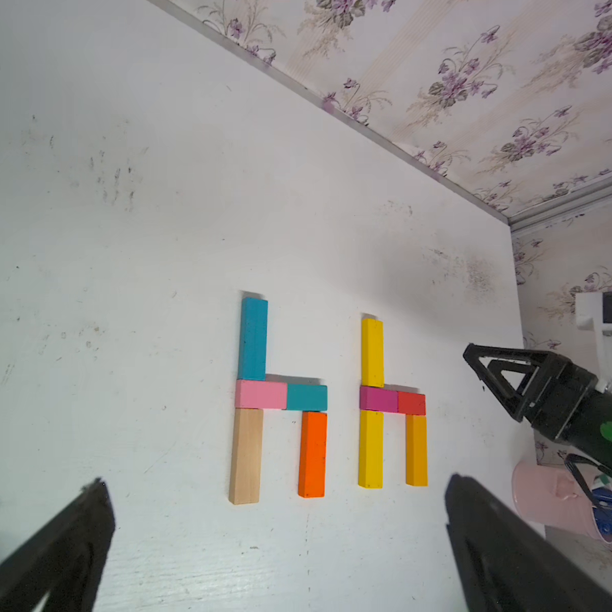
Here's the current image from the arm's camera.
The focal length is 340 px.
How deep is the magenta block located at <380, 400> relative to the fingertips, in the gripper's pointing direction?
approximately 0.304 m

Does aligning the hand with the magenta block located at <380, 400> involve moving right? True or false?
true

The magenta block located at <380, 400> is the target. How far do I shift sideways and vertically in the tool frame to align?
0.131 m to the right and 0.240 m down

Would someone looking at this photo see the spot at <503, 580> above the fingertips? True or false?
false

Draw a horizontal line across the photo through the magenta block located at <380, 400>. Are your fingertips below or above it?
below

